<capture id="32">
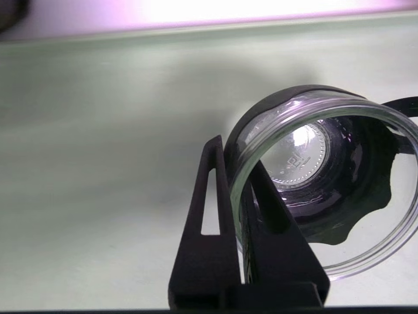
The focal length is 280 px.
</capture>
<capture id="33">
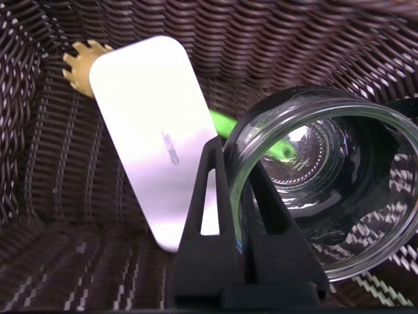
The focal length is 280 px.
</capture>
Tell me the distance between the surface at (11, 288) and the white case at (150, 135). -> around 10.3 centimeters
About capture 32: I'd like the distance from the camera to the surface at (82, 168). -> around 15.8 centimeters
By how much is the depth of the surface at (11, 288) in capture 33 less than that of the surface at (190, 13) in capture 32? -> 2.7 centimeters
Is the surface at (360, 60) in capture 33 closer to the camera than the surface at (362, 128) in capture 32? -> no
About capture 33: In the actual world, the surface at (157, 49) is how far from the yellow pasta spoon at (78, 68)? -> around 5.7 centimeters
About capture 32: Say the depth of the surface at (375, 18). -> around 17.5 centimeters
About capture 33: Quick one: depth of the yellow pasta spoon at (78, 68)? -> around 18.8 centimeters
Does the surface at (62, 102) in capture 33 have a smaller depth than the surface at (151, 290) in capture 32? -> no
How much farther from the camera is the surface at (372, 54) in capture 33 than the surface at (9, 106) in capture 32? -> 2.7 centimeters
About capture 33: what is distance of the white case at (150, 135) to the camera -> around 16.9 centimeters
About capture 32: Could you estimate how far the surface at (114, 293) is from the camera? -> around 16.8 centimeters
